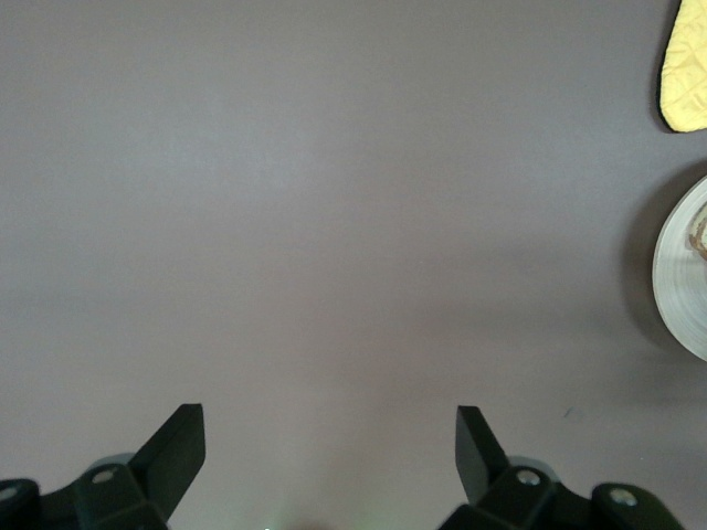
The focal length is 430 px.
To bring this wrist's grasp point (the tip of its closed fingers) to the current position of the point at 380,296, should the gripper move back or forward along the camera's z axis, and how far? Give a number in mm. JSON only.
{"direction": "forward", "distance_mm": 465}

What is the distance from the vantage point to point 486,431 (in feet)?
0.427

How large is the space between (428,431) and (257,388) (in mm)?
272

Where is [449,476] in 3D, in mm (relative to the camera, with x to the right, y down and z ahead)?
(145, 327, 673)

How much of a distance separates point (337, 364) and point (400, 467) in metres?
0.196

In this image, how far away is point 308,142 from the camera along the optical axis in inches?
23.56

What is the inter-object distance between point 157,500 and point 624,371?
2.278 ft

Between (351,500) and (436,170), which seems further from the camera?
(351,500)

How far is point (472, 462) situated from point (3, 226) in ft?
2.530

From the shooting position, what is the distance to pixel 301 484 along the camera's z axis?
686mm

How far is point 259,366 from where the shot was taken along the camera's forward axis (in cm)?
65.6

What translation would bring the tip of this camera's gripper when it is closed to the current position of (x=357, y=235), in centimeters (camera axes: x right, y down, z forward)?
(1.1, -11.1, 45.2)

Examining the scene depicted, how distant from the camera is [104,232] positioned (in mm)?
632

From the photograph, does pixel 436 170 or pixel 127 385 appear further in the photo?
pixel 127 385

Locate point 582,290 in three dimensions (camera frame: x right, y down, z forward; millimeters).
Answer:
(327, 31, 617)

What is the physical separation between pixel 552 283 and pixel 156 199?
0.589m

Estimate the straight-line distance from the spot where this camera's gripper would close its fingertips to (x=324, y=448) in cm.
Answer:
55.7

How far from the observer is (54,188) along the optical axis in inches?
24.59

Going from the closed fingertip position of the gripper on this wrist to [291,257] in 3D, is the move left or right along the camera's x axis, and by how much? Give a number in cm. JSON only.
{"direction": "left", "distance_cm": 8.6}

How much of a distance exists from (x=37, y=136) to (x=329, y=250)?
17.89 inches

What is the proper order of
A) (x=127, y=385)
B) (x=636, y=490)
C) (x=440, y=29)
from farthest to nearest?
(x=127, y=385), (x=440, y=29), (x=636, y=490)

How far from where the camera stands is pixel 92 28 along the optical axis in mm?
587

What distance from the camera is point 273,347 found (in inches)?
25.58

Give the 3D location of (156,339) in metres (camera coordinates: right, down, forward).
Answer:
(-0.309, 0.107, 0.656)

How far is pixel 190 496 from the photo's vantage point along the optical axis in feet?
2.292

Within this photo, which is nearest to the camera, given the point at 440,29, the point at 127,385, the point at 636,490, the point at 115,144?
the point at 636,490
